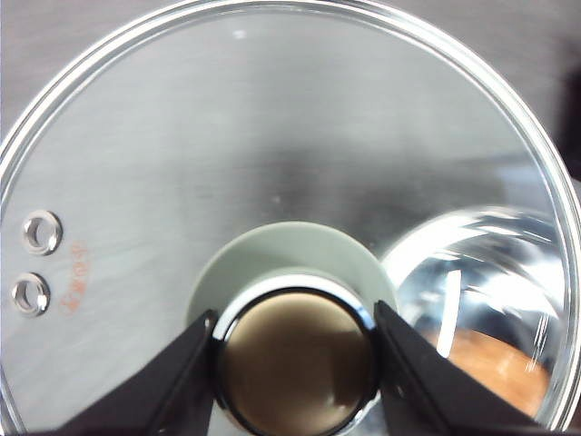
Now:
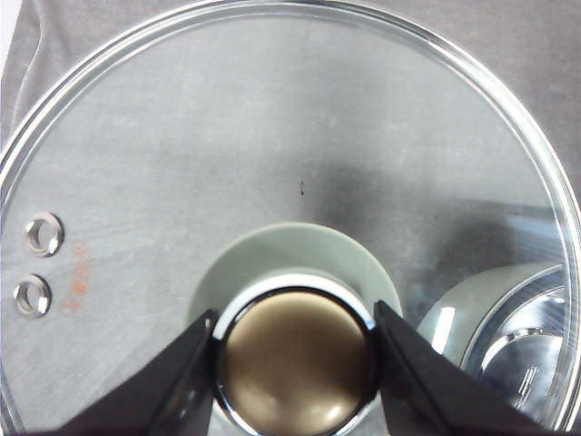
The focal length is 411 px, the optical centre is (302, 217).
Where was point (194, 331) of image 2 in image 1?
on the gripper
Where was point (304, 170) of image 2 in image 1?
[206, 173]
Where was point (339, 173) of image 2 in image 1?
[241, 170]
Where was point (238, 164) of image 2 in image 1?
[137, 179]
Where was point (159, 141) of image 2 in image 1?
[52, 169]
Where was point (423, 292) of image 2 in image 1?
hidden
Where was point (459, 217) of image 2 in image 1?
[364, 193]
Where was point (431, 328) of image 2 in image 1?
hidden
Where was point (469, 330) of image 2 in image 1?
hidden
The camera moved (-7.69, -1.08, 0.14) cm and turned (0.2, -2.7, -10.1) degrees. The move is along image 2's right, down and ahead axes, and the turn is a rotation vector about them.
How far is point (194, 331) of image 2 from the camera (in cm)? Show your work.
In image 1: it moves with the camera, so can't triangulate
Estimated depth ≈ 9.2 cm
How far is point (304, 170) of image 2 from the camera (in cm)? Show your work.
In image 1: (206, 173)
Lens distortion: small
Corrected for the turn = (206, 173) rotated by (-0.2, 2.7, 10.1) degrees = (235, 161)
Parallax in x = 235 - 304 = -69 px
Pixels from centre = 235 - 302 = -67 px
Depth = (focal length * move right - pixels from centre * move ahead) / parallax = (411 * (-7.69) - (-67) * 0.14) / (-69) = (-3160.59 - (-9.38)) / (-69) = -3151.21 / (-69) = 45.7 cm
